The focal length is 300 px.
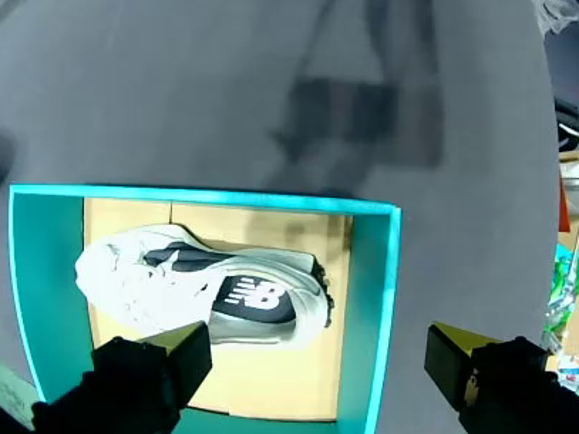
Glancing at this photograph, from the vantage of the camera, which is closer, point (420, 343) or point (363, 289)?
point (363, 289)

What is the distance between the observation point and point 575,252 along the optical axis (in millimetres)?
593

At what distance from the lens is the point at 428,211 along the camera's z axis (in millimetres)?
335

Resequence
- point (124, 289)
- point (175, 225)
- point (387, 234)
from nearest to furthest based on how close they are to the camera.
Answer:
point (387, 234) < point (124, 289) < point (175, 225)

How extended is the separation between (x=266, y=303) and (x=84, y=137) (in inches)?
13.49

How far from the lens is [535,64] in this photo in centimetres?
32.2

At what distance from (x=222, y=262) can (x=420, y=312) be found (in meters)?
0.250

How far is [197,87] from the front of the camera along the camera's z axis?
34.1 centimetres

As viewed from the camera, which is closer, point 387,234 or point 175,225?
point 387,234

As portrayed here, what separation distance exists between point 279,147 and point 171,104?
0.501ft

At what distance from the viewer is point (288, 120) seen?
1.109 feet

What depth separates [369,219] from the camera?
0.265m

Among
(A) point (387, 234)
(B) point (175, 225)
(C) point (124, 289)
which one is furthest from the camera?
(B) point (175, 225)

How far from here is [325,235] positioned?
34.0 cm

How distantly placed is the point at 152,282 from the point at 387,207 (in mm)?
212

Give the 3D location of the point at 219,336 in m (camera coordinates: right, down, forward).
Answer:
(-0.069, 0.112, 0.266)

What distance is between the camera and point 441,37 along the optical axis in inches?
12.88

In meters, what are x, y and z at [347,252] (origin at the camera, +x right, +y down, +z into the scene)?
(0.067, 0.041, 0.340)

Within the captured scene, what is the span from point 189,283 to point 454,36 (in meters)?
0.453

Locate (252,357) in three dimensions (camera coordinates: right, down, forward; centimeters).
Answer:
(-5.0, 17.2, 34.1)

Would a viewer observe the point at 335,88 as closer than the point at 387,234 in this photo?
No

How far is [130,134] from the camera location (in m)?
0.345

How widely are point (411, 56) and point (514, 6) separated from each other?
28.1 centimetres
